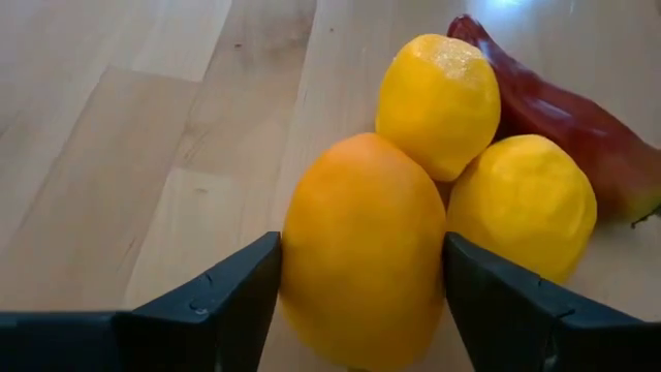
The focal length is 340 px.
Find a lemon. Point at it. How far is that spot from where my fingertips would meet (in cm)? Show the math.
Where the fingertips would meet: at (364, 247), depth ≈ 11.0 cm
Lemon: at (439, 96), depth ≈ 12.3 cm
Ahead = object depth − fingertip depth = 12.3 − 11.0 = 1.3 cm
Right of the fingertips ≈ 2.9 cm
Down from the fingertips ≈ -5.3 cm
Total distance = √(ahead² + right² + down²) = √(1.3² + 2.9² + (-5.3)²) = 6.2 cm
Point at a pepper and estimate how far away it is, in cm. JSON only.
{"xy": [547, 112], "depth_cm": 14.4}
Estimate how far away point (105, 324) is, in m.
0.036
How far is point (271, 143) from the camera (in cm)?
15.5
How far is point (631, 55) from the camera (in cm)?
20.4
